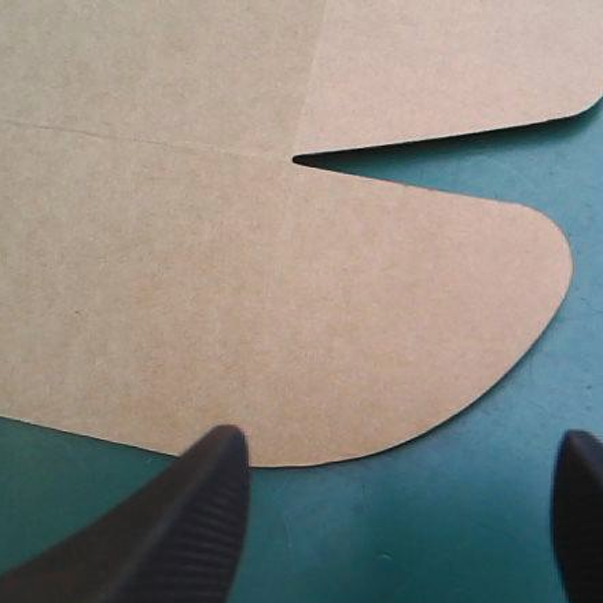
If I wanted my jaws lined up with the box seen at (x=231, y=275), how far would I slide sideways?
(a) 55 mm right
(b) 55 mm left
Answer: b
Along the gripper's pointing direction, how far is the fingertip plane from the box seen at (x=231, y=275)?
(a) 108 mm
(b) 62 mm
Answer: a
